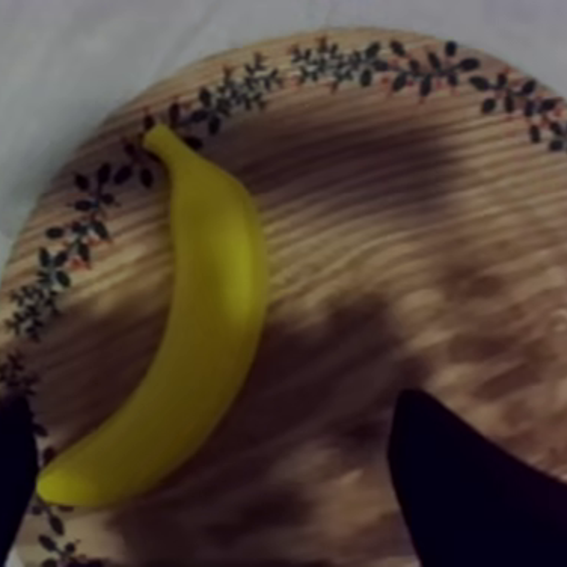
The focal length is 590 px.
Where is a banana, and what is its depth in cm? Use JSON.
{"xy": [160, 426], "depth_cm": 19.1}
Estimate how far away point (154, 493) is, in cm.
22.0
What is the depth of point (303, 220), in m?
0.220
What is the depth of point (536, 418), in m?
0.208
